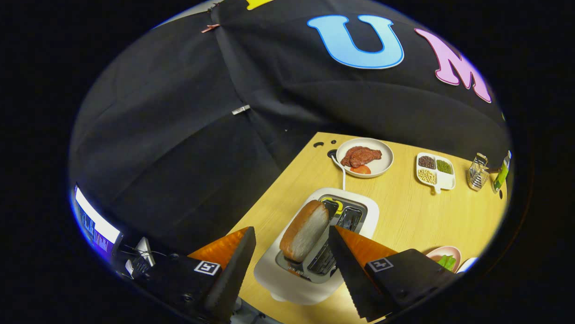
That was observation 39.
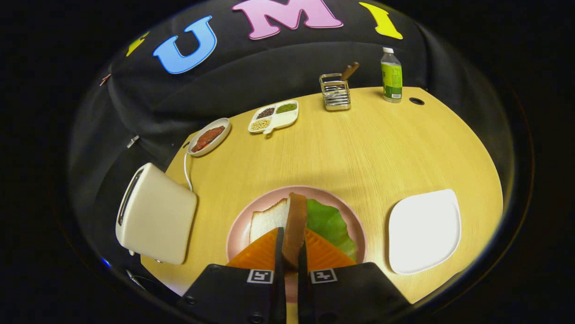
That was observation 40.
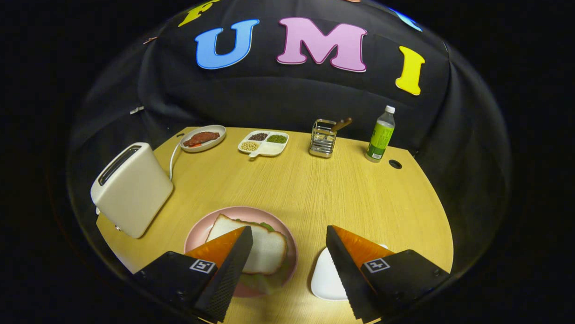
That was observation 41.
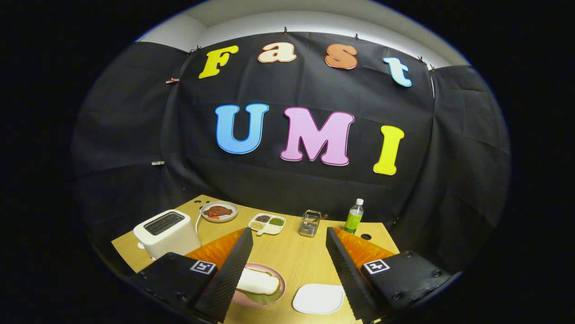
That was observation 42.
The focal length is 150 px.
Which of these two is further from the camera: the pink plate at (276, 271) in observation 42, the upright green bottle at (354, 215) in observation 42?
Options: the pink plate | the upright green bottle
the upright green bottle
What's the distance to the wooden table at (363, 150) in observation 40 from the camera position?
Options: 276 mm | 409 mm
276 mm
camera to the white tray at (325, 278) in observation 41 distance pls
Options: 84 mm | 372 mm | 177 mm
177 mm
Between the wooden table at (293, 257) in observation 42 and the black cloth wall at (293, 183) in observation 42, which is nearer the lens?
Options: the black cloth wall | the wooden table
the wooden table
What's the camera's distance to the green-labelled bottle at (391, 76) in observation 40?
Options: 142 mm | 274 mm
274 mm
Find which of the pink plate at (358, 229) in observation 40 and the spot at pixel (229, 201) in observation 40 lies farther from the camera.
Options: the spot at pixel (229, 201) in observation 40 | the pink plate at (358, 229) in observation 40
the spot at pixel (229, 201) in observation 40
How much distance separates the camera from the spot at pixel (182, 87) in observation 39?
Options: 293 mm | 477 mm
477 mm
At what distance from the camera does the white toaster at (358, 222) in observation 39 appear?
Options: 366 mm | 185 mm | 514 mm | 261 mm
185 mm
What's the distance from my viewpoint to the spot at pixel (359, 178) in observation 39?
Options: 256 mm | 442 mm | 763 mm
442 mm
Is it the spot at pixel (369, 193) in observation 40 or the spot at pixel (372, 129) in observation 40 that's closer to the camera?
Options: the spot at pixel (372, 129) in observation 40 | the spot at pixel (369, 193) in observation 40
the spot at pixel (369, 193) in observation 40
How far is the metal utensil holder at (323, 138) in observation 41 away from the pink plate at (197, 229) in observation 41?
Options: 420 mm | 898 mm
420 mm
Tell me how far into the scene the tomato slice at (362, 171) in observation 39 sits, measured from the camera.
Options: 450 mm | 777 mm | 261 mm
450 mm
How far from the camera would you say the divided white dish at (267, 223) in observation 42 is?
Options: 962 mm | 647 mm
647 mm
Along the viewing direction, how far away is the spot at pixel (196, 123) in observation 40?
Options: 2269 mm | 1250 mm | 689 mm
689 mm
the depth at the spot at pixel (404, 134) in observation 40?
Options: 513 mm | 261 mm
261 mm
